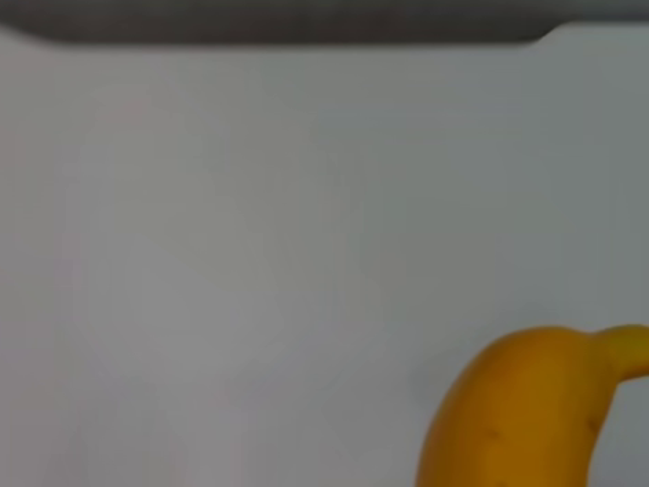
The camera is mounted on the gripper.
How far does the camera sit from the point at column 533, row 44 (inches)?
Around 24 in.

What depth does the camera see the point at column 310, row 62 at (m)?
Around 0.54 m.

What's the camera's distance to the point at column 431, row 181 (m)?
Around 0.50 m.

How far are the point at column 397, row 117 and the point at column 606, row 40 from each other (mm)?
Around 207 mm.

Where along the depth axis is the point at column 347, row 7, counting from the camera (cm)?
Around 55 cm.

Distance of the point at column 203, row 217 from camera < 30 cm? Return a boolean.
False

